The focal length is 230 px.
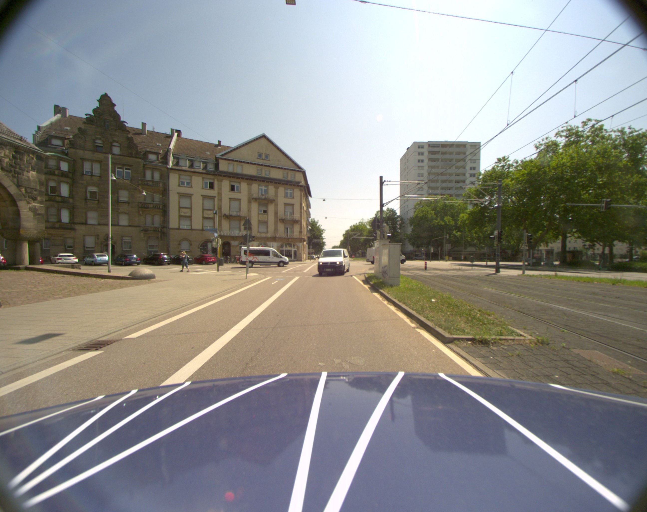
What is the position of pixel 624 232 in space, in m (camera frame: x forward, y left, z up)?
(31.36, -41.37, 3.52)

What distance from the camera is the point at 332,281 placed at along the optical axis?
44.0 ft

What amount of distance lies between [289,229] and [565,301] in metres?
41.6

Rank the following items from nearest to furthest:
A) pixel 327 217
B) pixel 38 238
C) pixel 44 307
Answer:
pixel 44 307
pixel 38 238
pixel 327 217

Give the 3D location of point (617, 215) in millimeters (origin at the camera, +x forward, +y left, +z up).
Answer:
(30860, -39709, 5879)

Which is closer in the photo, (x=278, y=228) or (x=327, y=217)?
(x=278, y=228)

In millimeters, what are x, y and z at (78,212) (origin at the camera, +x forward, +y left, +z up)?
(32504, 35223, 6541)

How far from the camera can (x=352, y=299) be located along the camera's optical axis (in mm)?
8130

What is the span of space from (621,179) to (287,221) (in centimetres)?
5053

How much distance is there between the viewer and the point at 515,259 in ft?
249

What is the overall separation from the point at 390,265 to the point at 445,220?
67.4 m

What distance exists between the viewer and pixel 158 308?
732cm

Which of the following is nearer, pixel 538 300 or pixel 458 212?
pixel 538 300

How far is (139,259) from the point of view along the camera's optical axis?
1214 inches

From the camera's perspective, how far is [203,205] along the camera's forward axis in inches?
1538

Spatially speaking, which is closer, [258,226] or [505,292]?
[505,292]

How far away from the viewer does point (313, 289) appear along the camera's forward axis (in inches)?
428

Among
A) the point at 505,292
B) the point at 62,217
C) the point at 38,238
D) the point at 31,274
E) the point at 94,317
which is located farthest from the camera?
the point at 62,217

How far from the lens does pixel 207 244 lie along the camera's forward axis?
44.4m

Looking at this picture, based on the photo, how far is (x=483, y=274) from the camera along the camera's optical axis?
672 inches

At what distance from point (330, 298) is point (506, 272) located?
18.1 metres

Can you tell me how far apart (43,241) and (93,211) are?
28.7 meters

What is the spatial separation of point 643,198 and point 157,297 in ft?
234
